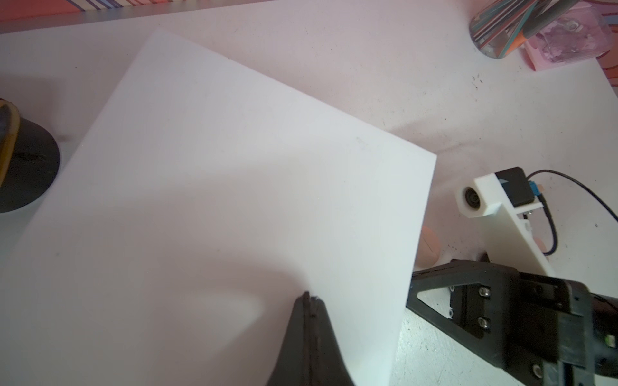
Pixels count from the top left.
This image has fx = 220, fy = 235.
### Is it more than 4 inches from the camera to point column 430, row 287?
yes

### Is it more than 6 inches from the camera to point column 234, row 176?
no

### Is it more than 8.5 inches from the camera to point column 208, row 123?
no

